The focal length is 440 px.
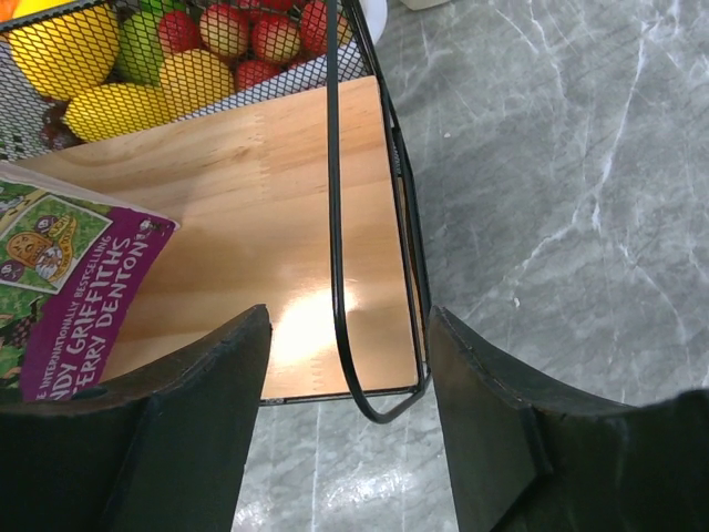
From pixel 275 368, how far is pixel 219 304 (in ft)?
0.142

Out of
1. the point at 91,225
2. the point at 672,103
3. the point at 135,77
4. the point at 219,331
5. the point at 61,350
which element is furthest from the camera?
the point at 135,77

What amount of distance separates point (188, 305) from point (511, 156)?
279 mm

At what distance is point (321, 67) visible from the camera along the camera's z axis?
11.42 inches

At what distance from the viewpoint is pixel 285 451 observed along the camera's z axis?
372 mm

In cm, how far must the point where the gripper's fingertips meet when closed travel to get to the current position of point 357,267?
5.8

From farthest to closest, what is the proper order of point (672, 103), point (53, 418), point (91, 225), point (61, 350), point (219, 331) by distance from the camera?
point (672, 103), point (61, 350), point (91, 225), point (219, 331), point (53, 418)

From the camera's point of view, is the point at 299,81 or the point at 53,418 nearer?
the point at 53,418

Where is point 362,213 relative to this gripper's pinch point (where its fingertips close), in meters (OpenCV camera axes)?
(0.005, -0.042, 0.058)

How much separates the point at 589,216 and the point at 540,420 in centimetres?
33.5

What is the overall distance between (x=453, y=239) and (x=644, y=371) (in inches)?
6.87

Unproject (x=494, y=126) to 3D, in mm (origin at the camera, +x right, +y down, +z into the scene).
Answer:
(112, -117, 369)

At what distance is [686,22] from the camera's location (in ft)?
1.145

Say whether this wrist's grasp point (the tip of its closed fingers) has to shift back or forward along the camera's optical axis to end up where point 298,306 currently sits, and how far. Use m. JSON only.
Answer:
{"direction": "forward", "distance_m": 0.060}

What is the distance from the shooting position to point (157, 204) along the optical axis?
231 mm

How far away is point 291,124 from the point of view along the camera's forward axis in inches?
8.67

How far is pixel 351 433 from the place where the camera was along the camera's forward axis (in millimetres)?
363

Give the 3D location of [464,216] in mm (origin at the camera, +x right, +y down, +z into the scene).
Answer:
(85, -40, 365)

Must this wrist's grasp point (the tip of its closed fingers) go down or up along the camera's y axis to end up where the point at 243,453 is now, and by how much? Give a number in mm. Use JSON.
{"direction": "down", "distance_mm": 33}

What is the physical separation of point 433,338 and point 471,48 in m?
0.331

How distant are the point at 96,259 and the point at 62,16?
23.5 cm

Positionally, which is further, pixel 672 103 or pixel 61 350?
pixel 672 103

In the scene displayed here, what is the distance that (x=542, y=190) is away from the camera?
0.355 m

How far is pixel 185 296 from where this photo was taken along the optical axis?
0.222 m

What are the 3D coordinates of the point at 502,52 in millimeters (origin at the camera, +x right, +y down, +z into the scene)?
(121, -184, 376)

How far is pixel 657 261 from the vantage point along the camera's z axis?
332 mm

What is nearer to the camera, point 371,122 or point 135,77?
point 371,122
